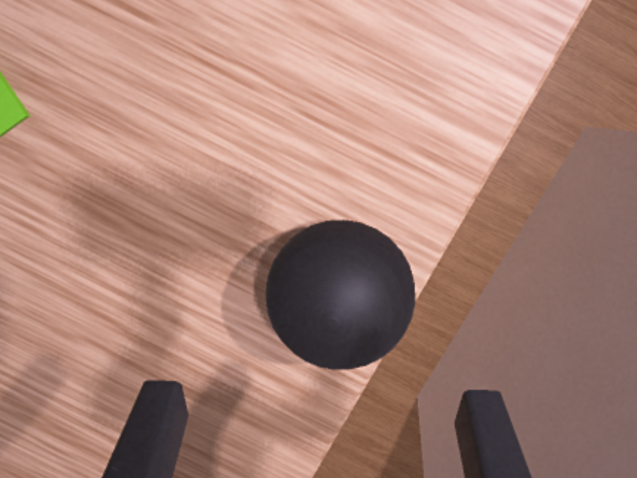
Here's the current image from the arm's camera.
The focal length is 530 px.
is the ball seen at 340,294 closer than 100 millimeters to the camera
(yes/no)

no

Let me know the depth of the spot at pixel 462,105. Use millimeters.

about 226 millimeters

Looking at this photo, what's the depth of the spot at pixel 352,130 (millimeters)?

about 234 millimeters

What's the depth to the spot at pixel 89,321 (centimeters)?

about 27.5 centimeters

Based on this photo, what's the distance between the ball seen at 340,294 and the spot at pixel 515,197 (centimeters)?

about 85.5 centimeters

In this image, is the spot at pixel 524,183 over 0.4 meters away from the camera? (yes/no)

yes

